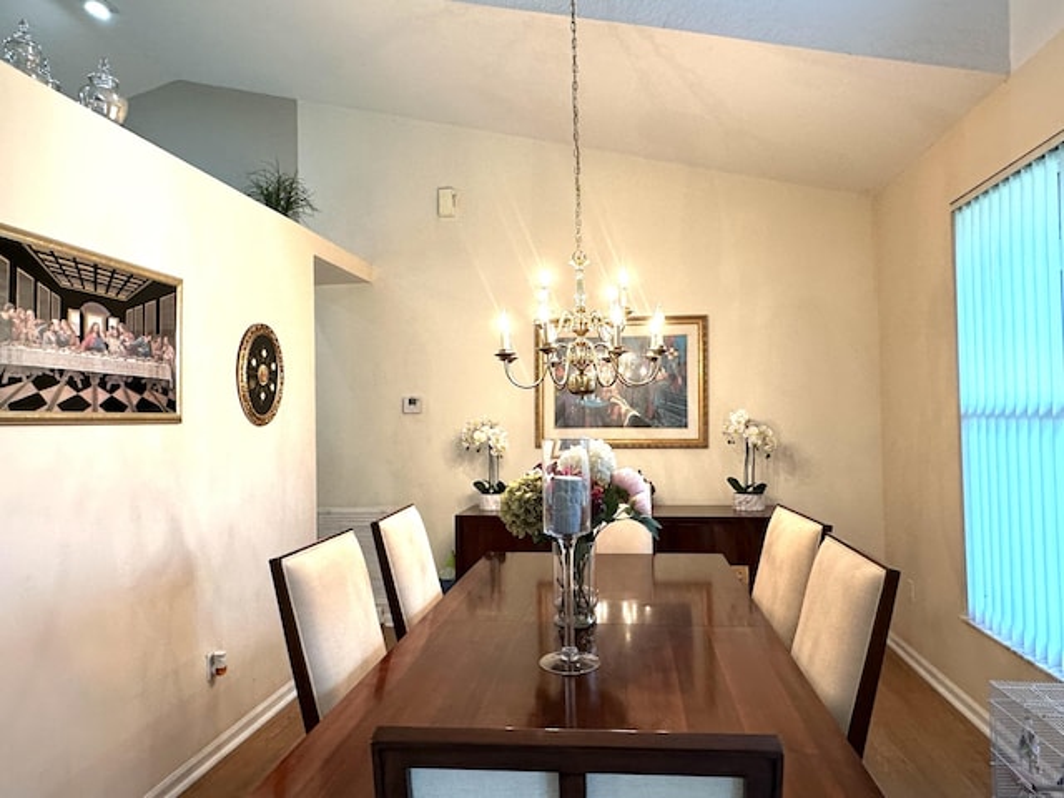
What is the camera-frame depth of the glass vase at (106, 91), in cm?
240.2
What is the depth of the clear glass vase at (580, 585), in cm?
187.8
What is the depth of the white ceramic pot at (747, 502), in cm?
396.3
